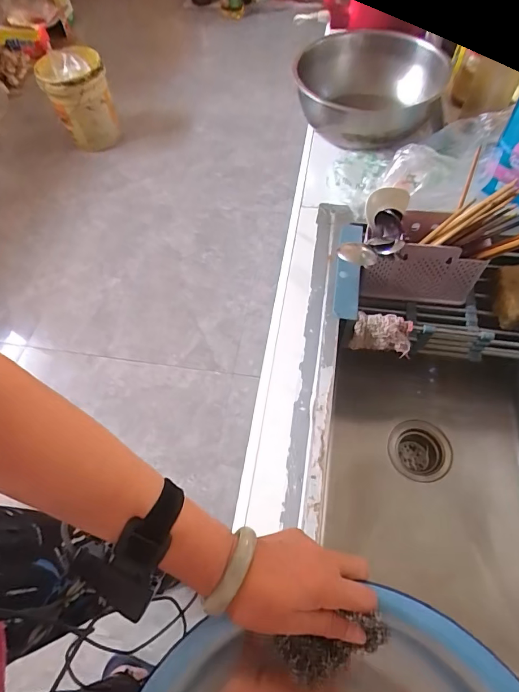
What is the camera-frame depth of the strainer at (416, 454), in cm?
74.6
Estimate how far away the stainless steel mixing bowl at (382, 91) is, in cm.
77.8
